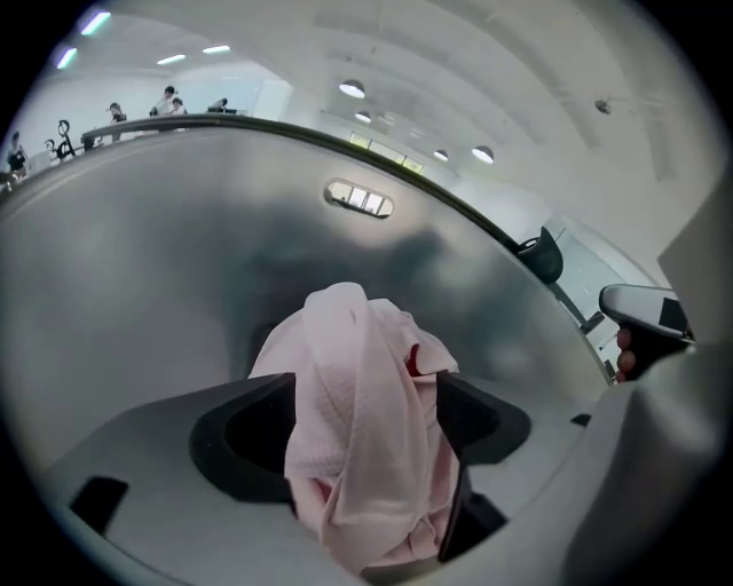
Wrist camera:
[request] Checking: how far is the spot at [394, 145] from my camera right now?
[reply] Around 16.7 ft.
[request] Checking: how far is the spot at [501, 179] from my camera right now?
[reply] Around 11.8 ft.
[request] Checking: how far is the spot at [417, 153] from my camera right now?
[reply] Around 17.1 ft.
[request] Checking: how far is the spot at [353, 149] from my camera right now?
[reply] Around 1.7 ft.
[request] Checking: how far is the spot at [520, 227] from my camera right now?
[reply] Around 9.9 ft.
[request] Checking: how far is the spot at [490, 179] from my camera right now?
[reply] Around 13.0 ft.
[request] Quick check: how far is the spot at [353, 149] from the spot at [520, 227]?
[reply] Around 14.3 ft.
